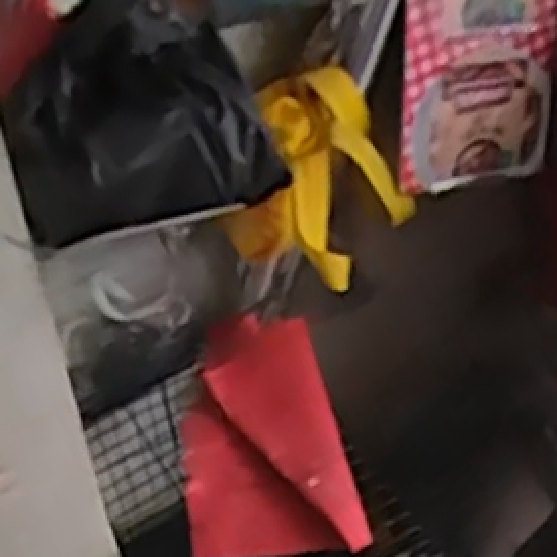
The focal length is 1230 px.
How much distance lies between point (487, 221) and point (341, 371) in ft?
0.561

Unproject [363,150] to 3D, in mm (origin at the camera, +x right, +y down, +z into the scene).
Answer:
(62, -92, 894)

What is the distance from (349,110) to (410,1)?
0.295 ft

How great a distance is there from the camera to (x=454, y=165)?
2.982ft

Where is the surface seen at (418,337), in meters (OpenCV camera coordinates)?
(0.112, 0.047, 0.976)

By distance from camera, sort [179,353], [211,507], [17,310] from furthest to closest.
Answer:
[179,353] > [211,507] > [17,310]

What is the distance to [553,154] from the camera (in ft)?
3.116

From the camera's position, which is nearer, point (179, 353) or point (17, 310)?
point (17, 310)

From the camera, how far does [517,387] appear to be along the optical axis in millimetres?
954

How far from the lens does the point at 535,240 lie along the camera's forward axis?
38.57 inches

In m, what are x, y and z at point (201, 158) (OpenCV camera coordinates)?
(-0.046, -0.071, 0.744)

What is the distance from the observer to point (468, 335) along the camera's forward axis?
982mm

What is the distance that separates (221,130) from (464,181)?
251 millimetres

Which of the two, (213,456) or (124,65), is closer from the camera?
(124,65)

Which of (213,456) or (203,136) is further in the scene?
(213,456)

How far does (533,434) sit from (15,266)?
43.3 cm

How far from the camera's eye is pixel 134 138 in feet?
2.401

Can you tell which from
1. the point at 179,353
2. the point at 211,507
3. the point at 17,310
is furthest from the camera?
the point at 179,353

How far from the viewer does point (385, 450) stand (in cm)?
95.5

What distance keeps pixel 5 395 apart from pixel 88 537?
5.18 inches

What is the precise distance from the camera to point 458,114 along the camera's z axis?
35.20 inches

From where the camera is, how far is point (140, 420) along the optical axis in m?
0.885

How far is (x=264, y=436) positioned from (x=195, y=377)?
0.281 feet
